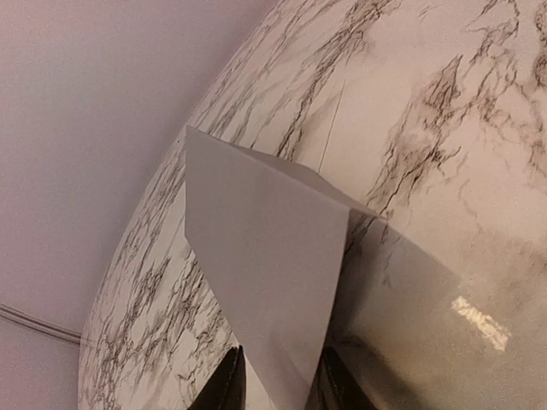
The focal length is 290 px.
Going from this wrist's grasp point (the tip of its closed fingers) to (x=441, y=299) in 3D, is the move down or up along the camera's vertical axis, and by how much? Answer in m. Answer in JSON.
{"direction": "up", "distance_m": 0.022}

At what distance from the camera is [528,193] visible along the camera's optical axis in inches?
3.01

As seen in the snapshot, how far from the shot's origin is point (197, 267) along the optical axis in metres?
0.237

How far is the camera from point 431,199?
0.108 metres

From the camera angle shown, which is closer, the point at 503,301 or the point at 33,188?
the point at 503,301

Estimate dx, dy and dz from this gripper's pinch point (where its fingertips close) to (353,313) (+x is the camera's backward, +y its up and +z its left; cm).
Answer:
(-2.1, 1.0, -3.0)

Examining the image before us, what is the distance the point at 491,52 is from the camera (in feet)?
0.344

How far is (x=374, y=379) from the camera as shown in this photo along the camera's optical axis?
9.3 centimetres

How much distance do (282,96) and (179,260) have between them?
0.617 feet

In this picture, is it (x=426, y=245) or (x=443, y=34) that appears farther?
(x=443, y=34)

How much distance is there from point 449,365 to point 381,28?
8.74 inches

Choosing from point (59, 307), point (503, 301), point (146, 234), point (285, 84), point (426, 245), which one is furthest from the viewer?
point (59, 307)

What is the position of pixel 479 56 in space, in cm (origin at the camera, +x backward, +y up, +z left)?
(-11.0, 8.0, -10.4)

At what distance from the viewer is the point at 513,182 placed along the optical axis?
0.271 ft

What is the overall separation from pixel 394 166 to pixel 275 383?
11.9 cm

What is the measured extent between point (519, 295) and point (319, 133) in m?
0.151

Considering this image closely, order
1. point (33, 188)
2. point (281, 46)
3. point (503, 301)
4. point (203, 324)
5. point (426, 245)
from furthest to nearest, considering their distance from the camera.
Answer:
point (33, 188) > point (281, 46) > point (203, 324) > point (426, 245) > point (503, 301)

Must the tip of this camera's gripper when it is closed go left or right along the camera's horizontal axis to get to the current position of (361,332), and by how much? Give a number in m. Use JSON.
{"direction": "right", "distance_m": 0.032}

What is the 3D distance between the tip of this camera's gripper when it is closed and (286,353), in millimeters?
23

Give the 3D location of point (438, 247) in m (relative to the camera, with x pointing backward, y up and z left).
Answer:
(-0.098, -0.014, -0.061)

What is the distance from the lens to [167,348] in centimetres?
22.3

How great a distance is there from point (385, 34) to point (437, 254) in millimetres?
169

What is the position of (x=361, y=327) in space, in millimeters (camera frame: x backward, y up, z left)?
(-108, -47, -34)

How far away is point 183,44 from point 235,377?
1.965ft

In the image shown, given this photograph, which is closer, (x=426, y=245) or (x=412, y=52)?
(x=426, y=245)

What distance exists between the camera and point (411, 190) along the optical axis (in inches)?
4.62

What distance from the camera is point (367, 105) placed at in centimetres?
16.1
